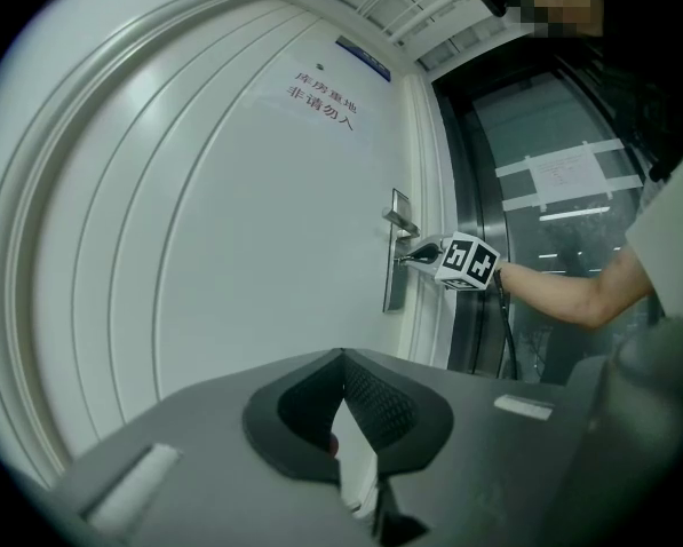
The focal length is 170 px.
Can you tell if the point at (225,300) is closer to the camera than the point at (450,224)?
yes
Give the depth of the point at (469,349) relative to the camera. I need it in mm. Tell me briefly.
The point at (469,349) sits 519 mm from the camera.
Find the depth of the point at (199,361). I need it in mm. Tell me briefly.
Along the camera's viewing axis, the point at (199,361) is 210 mm out.
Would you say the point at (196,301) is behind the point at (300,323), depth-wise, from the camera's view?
no
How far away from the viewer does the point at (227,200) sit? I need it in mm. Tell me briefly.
In this image, the depth of the point at (227,200) is roughly 235 mm.
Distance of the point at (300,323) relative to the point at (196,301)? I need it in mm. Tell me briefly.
Measured point to point, the point at (196,301) and the point at (300,323) are 174 mm apart.
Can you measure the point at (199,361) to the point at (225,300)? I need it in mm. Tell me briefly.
Taking depth into account, the point at (199,361) and the point at (225,300) are 108 mm apart.
